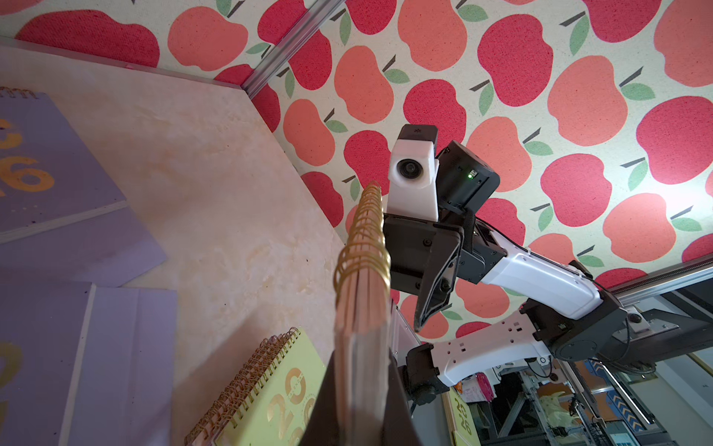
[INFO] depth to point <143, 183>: 0.334 meters.
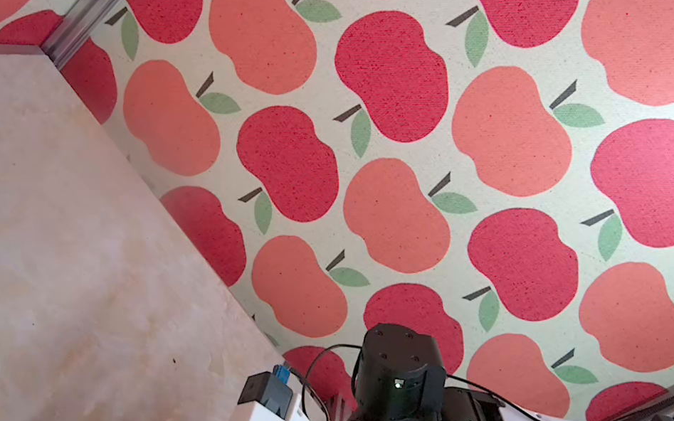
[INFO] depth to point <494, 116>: 0.717 meters.
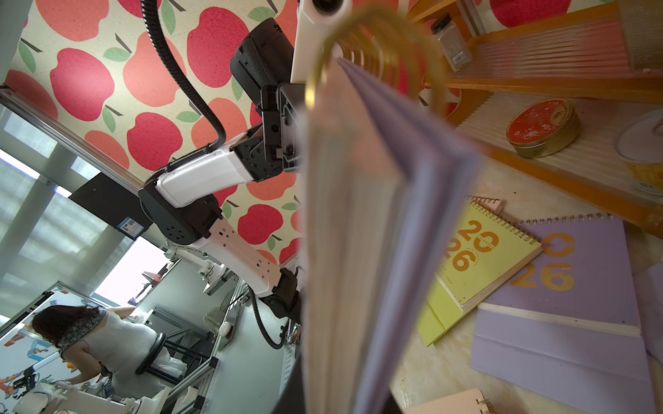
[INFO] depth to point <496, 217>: 0.393 meters.
